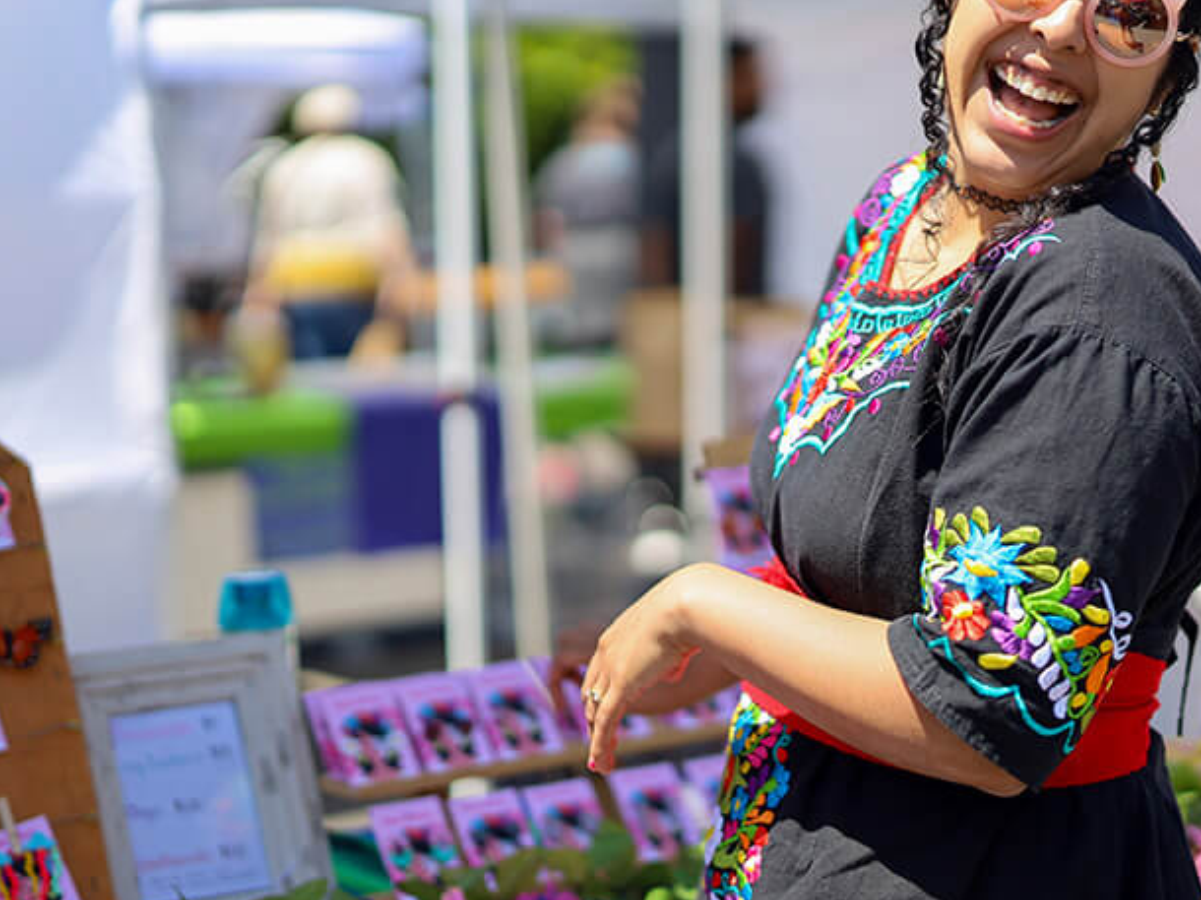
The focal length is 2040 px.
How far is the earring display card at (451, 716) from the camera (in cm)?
234.6
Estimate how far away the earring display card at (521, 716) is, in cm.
239.8
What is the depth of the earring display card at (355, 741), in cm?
227.9
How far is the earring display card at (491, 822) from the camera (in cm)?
226.0
